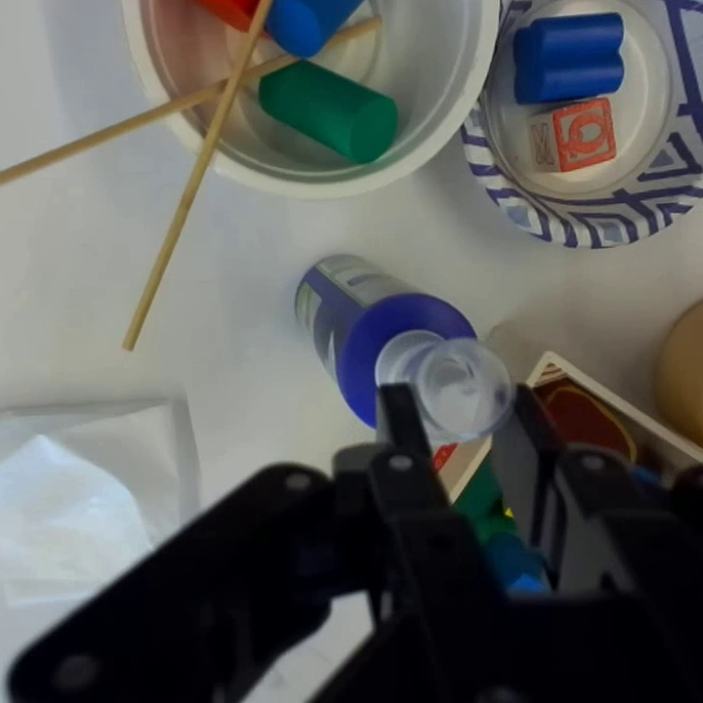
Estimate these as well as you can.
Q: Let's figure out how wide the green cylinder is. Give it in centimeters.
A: 2.8 centimeters
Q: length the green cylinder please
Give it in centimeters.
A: 6.6 centimeters
